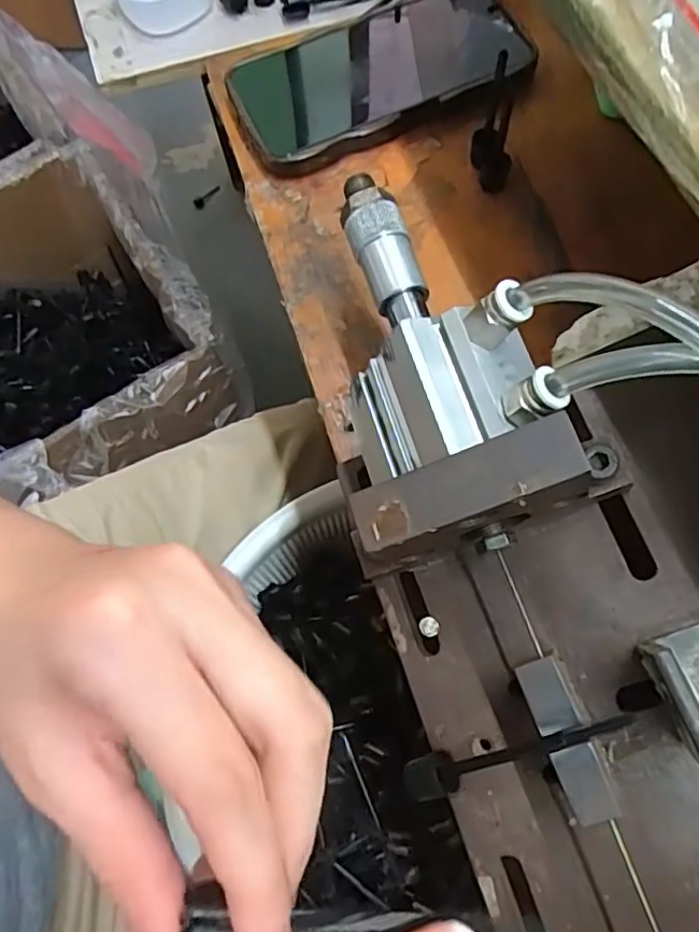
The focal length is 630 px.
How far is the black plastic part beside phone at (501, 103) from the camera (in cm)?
34.1
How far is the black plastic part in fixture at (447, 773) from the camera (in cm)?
21.0
